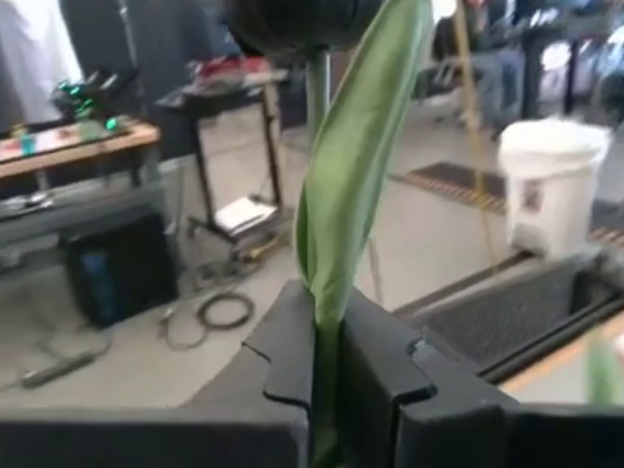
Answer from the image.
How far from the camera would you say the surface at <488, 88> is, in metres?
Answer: Approximately 4.50m.
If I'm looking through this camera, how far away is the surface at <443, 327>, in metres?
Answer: Approximately 1.16m.
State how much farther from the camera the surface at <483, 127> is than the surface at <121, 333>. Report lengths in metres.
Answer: Approximately 2.42m.
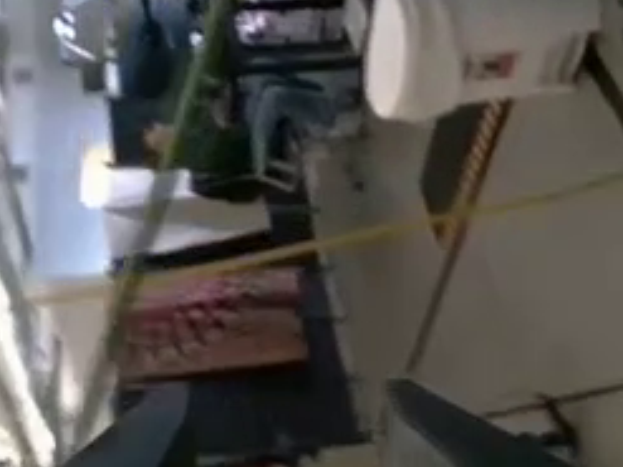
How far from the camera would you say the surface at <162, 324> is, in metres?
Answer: Approximately 5.40m.
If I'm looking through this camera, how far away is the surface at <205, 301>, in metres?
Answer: Approximately 5.52m.
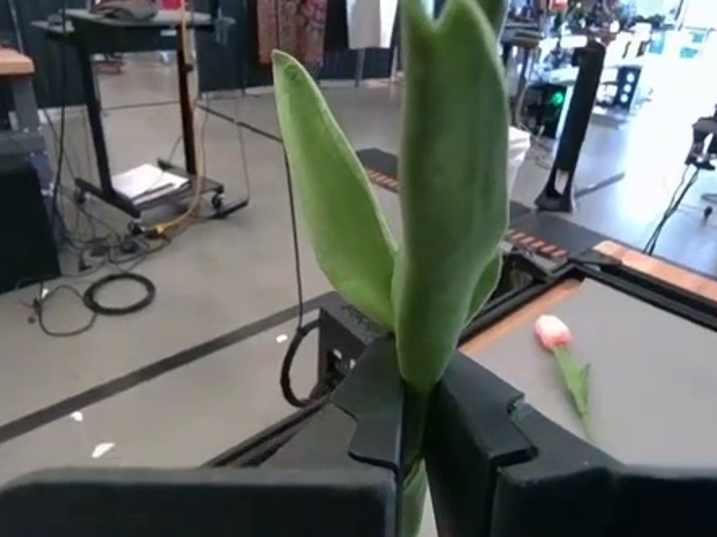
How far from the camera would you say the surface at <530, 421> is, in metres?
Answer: Approximately 0.07m.
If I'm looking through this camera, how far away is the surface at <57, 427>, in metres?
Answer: Approximately 1.50m.
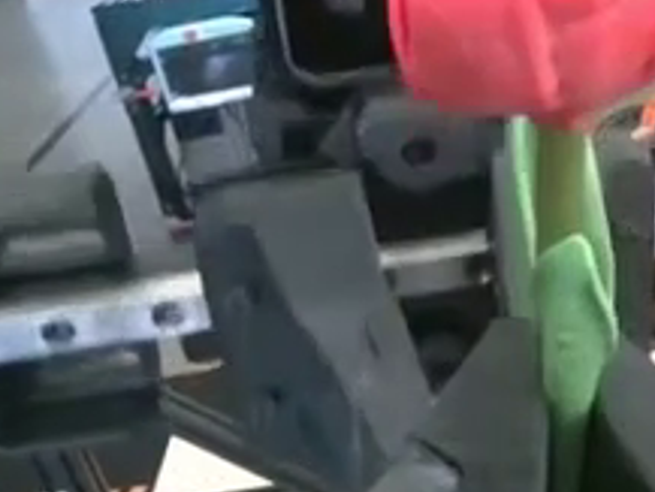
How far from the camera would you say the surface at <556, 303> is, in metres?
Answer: Approximately 0.09m.
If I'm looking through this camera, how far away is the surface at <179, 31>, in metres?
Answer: Approximately 2.62m.
